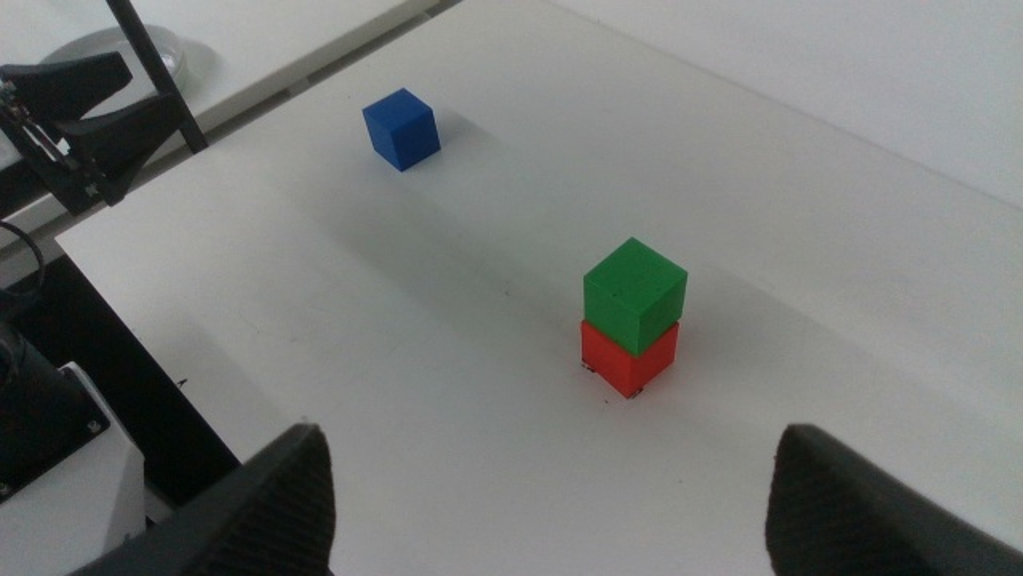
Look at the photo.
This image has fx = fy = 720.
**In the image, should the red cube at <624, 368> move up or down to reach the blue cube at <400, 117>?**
up

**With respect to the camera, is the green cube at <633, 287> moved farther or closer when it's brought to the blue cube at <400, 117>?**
farther

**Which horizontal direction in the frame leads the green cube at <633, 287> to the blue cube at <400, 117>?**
left

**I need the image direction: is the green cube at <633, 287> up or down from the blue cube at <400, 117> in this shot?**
down

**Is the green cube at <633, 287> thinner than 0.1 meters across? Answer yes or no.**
yes

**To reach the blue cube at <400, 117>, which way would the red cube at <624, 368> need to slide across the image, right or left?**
left

